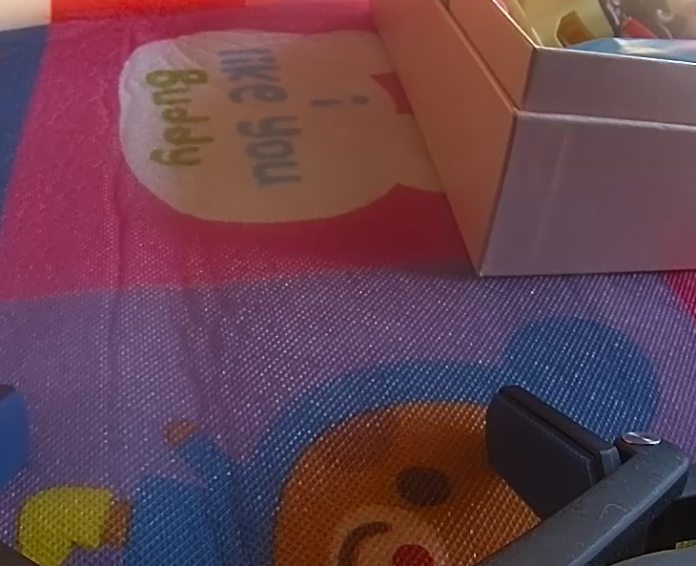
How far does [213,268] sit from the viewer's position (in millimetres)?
193

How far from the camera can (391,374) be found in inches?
6.69

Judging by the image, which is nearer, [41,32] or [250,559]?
[250,559]

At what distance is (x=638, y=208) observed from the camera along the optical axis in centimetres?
18.5

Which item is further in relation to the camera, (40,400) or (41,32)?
(41,32)

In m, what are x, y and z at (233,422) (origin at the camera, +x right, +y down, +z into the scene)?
(-0.025, 0.031, 0.155)

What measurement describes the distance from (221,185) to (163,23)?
0.461 feet

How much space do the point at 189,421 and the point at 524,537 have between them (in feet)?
0.310

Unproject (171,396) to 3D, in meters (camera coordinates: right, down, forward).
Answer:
(-0.040, 0.026, 0.159)

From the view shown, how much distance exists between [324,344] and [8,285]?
0.088 meters

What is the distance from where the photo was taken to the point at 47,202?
207 millimetres

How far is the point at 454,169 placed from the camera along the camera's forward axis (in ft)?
0.700

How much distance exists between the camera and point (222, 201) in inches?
8.48

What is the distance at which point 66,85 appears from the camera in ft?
0.870

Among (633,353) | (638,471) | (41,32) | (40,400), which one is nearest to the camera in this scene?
(638,471)

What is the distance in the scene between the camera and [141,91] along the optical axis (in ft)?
0.866

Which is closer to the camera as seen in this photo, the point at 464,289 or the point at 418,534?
the point at 418,534

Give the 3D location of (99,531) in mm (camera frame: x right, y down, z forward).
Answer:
(-48, 51, 131)

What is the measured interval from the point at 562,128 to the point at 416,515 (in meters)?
0.095

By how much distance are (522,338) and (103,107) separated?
6.90 inches

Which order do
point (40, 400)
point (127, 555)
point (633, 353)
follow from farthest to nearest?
point (633, 353) → point (40, 400) → point (127, 555)

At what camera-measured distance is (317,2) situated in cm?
34.5

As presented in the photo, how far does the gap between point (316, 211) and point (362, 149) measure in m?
0.040
